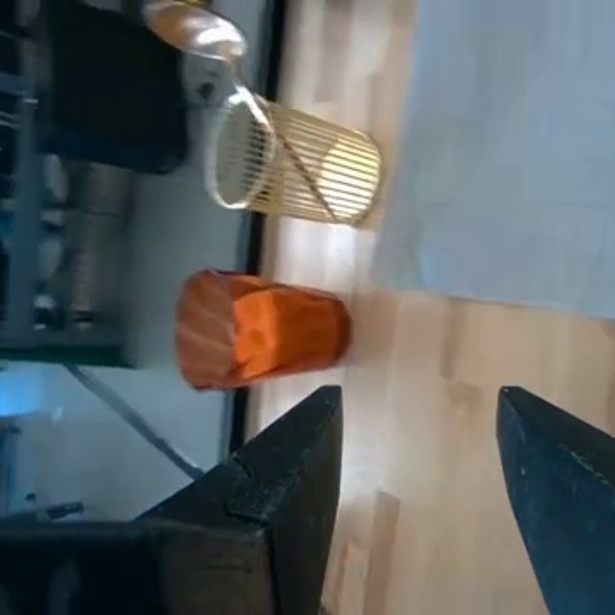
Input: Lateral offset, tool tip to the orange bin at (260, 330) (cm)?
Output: Taken left-right from the claw, the orange bin at (260, 330) is located 9 centimeters left.
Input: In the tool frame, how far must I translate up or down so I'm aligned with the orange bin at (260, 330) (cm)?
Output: The up/down offset of the orange bin at (260, 330) from the tool axis, in the gripper frame, is 9 centimeters down.
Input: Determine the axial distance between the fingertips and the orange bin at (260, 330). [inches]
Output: The fingertips would come level with the orange bin at (260, 330) after a forward move of 10 inches.
